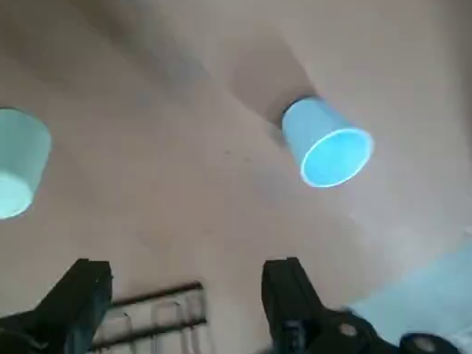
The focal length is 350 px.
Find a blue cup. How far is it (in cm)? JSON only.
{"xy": [331, 150], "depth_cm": 41.5}
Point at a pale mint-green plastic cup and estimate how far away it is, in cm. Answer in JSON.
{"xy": [6, 143], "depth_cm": 30.8}
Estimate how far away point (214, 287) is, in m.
0.625
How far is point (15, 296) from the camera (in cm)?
51.3
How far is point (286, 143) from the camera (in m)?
0.449
